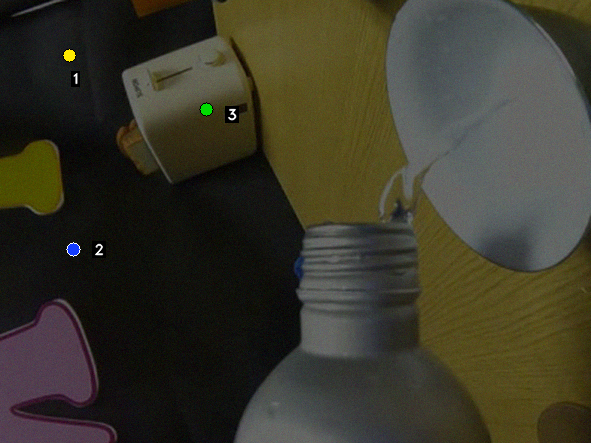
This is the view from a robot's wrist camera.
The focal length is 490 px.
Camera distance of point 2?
0.64 m
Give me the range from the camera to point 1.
0.73 m
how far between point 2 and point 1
0.40 m
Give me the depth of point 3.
0.62 m
